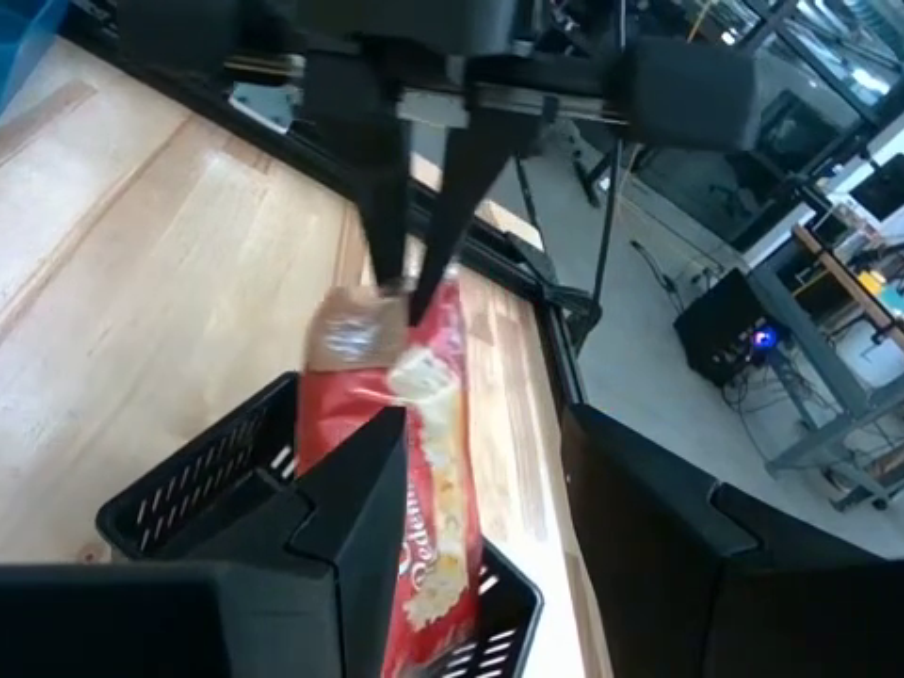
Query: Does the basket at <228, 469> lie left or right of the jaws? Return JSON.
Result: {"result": "left"}
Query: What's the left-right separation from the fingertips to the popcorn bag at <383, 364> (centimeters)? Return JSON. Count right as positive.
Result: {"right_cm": -3.1}
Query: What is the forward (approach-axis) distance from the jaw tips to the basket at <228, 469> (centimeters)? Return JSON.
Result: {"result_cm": 13.2}
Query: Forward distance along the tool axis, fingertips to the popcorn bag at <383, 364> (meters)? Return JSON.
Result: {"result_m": 0.096}
